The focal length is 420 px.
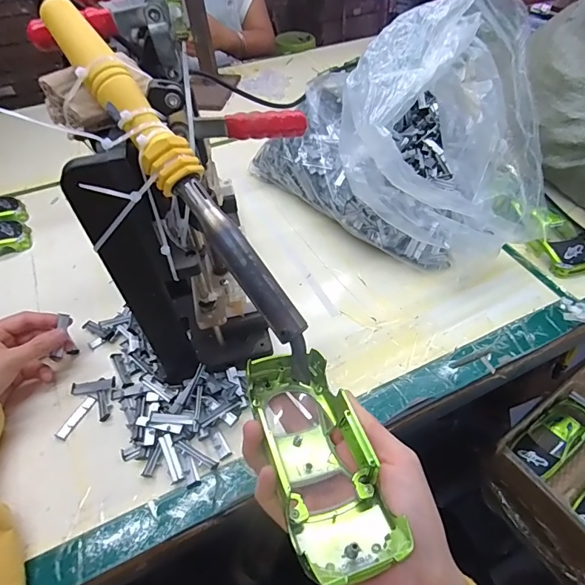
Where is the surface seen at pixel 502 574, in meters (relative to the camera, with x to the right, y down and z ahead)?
(0.425, 0.570, 0.800)

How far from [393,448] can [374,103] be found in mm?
285

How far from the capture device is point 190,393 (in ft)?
1.273

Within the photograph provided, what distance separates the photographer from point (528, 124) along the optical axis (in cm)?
45.9

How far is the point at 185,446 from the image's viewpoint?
1.210 ft

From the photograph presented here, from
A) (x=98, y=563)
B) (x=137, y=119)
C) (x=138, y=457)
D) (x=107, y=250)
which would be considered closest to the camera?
(x=137, y=119)

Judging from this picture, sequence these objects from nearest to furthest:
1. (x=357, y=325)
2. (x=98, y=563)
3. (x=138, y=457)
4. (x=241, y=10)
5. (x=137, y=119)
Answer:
(x=137, y=119) → (x=98, y=563) → (x=138, y=457) → (x=357, y=325) → (x=241, y=10)

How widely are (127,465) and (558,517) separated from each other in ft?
1.435

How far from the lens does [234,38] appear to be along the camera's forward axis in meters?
0.977

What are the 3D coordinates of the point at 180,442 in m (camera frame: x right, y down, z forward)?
(-0.097, 0.132, 0.371)

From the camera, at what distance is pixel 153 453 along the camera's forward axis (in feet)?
1.199

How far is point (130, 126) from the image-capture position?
25.3 centimetres

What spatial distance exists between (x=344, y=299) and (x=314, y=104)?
27.0 centimetres

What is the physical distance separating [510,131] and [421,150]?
0.383ft

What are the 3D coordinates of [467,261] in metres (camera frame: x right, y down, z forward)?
(0.202, -0.036, 0.466)

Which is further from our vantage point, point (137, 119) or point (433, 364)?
point (433, 364)

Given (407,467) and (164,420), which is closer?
(407,467)

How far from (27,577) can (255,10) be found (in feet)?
3.933

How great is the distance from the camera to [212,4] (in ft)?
3.484

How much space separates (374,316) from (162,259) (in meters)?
0.243

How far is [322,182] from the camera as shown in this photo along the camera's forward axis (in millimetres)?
527

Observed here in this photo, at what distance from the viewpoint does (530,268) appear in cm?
49.0

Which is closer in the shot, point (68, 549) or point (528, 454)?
point (68, 549)
